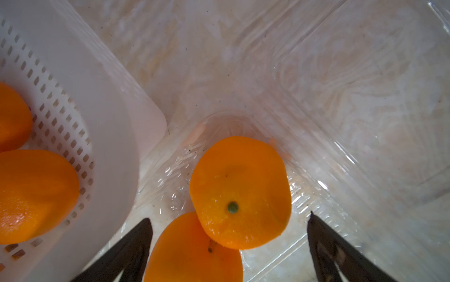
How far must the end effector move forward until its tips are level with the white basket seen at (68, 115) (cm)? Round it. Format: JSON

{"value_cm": 10}

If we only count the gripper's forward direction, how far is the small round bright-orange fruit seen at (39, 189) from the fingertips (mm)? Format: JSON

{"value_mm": 40}

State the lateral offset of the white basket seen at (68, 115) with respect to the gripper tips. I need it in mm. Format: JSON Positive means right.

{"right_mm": -177}

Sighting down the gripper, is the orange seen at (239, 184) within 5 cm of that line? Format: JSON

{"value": true}

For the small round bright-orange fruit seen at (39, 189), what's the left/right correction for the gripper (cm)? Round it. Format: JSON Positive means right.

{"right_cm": -16}

